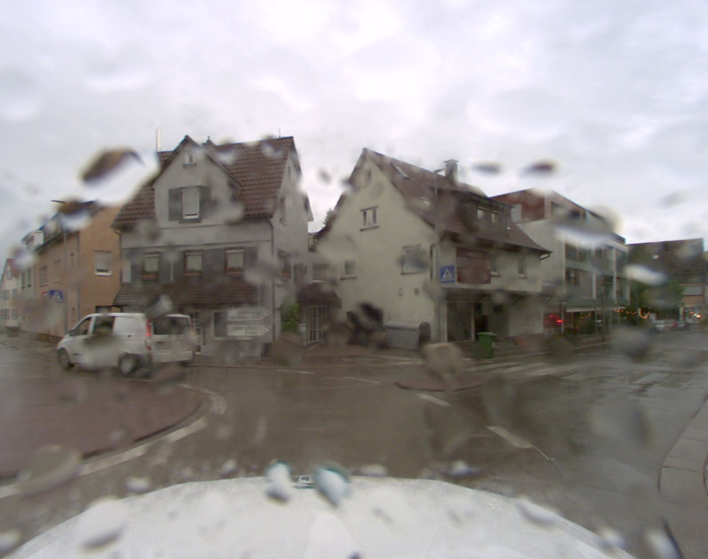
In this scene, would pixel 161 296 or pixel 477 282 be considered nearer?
pixel 161 296

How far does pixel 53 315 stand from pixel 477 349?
90.6 ft

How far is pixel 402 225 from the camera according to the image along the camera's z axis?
22.4m

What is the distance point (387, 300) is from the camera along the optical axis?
22846 millimetres

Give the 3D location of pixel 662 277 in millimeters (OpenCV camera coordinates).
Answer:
(32533, -3, 51459)

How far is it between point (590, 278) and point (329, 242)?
81.5 feet

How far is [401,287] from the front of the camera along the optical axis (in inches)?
876

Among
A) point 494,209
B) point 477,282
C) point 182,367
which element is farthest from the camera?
point 494,209

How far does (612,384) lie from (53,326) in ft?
104

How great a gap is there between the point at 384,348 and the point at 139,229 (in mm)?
12398

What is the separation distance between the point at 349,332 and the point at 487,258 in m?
8.15

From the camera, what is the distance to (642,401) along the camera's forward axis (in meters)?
8.87

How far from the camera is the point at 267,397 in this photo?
8.25m

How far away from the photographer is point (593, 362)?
56.0 feet

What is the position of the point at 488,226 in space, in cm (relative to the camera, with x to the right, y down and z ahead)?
(719, -283, 2545)

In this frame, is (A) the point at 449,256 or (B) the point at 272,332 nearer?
(B) the point at 272,332

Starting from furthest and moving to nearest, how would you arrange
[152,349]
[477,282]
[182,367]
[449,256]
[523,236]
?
[523,236]
[477,282]
[449,256]
[182,367]
[152,349]

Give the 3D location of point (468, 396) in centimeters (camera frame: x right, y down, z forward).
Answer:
(219, 228, 882)

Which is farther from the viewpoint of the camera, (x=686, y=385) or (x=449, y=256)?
(x=449, y=256)

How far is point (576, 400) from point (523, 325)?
18878mm

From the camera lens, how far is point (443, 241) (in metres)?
21.1

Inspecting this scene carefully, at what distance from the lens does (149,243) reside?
1823 centimetres

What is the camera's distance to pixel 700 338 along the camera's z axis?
34.9 ft
